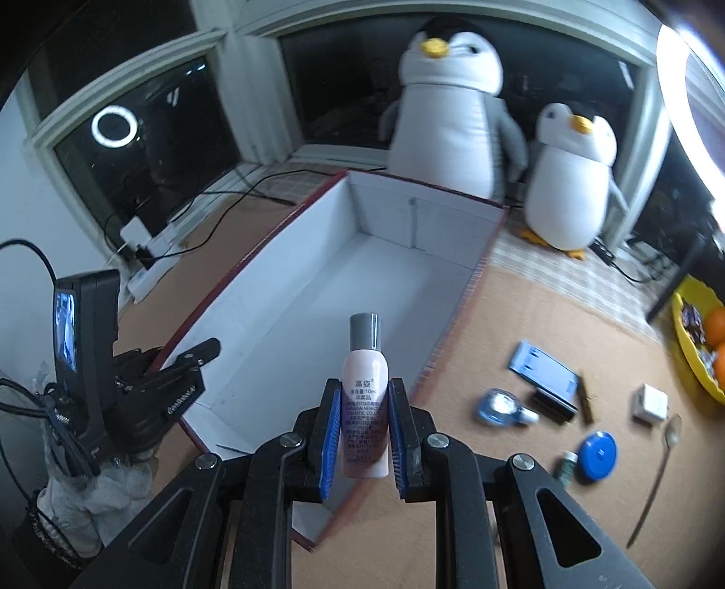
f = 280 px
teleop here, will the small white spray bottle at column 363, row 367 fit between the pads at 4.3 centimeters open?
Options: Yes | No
Yes
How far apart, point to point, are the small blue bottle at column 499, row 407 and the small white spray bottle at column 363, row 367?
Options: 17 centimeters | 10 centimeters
17 centimeters
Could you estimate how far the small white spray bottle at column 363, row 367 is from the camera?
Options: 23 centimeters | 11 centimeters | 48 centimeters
11 centimeters
